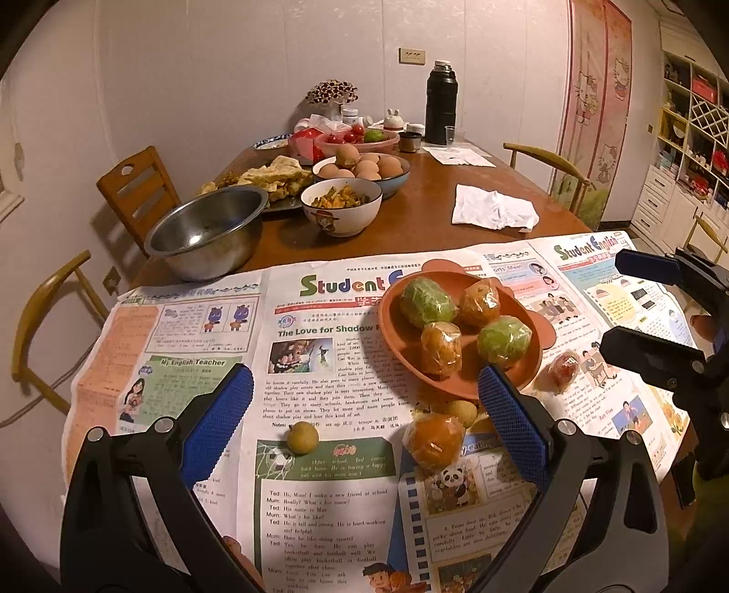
Prompt: Checking: how far is the printed student newspapers at (319,502) from my camera right now?
(A) 15 centimeters (B) 31 centimeters
Response: (A) 15 centimeters

Prompt: Which sits in front relative to the camera, the spot at (303,175) or the newspaper-covered wooden tabletop at (479,228)?
(A) the newspaper-covered wooden tabletop at (479,228) (B) the spot at (303,175)
Response: (A) the newspaper-covered wooden tabletop at (479,228)

Prompt: In this picture, how far from the camera is the spot at (534,437)?
(A) 11 centimeters (B) 6 centimeters
Response: (B) 6 centimeters

Prompt: how much deeper in the frame is the spot at (134,321) than the spot at (234,459)
(A) 4 centimeters (B) 7 centimeters (C) 11 centimeters
Response: (C) 11 centimeters

Prompt: Is the spot at (577,189) or is the spot at (564,145) the farther one from the camera?
(A) the spot at (577,189) (B) the spot at (564,145)
Response: (B) the spot at (564,145)

Prompt: 70 centimeters — is the spot at (562,248) closer than that to the camera?
(A) Yes (B) No
Response: (A) Yes

